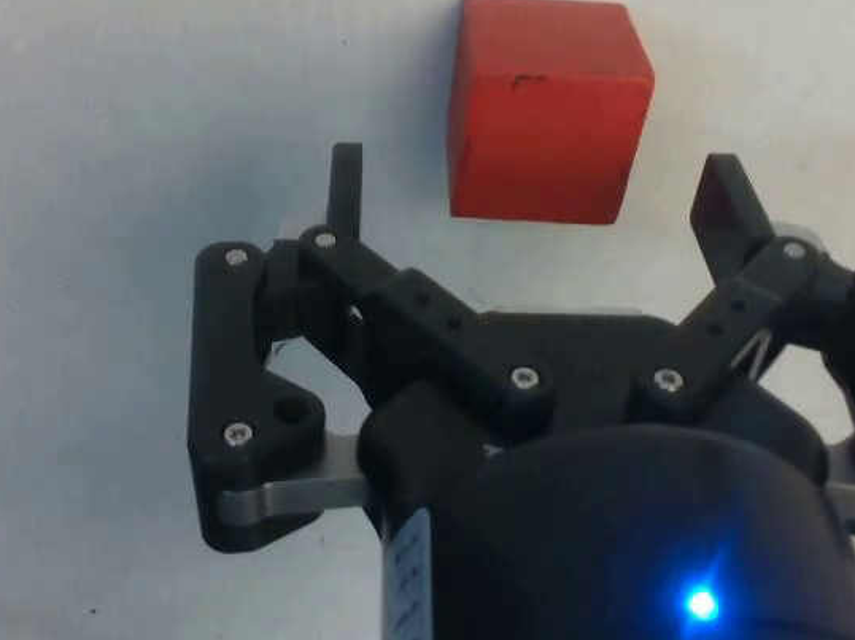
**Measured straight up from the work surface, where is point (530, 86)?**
5.1 cm

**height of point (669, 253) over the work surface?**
0.0 cm

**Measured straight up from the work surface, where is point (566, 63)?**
4.3 cm

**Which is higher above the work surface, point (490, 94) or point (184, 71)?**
point (490, 94)

